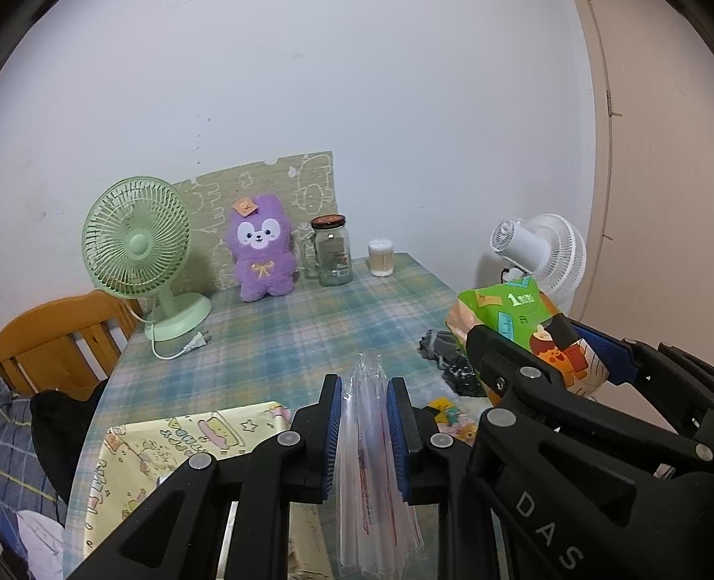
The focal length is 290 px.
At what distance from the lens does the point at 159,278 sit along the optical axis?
431mm

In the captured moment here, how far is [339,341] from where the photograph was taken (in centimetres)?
45.2

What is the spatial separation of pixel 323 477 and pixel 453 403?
11.81 inches

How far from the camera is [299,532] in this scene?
0.127m

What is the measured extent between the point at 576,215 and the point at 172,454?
139.3 cm

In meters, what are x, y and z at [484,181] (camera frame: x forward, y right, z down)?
(0.754, 0.370, -0.323)

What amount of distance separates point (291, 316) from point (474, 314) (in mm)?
448

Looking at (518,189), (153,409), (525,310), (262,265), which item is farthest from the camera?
(518,189)

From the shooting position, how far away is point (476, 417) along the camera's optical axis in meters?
0.297

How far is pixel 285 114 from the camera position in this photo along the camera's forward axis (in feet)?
1.789

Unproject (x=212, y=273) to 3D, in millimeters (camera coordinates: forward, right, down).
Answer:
(647, -351, -44)

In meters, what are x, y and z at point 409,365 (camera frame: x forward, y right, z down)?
(0.389, 0.073, 0.105)

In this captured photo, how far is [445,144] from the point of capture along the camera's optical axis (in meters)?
0.676

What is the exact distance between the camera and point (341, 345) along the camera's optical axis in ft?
1.454

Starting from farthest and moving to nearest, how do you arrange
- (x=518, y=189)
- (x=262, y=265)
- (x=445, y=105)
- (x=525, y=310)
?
1. (x=518, y=189)
2. (x=445, y=105)
3. (x=262, y=265)
4. (x=525, y=310)

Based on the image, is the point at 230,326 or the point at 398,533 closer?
the point at 398,533

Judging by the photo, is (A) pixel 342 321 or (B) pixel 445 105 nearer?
(A) pixel 342 321

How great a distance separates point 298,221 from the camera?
66.4 cm

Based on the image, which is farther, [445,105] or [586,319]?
[586,319]

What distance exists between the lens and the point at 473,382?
1.039 ft

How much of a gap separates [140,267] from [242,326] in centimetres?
22.5

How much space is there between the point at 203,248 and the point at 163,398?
1.238ft

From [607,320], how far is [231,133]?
1463 millimetres
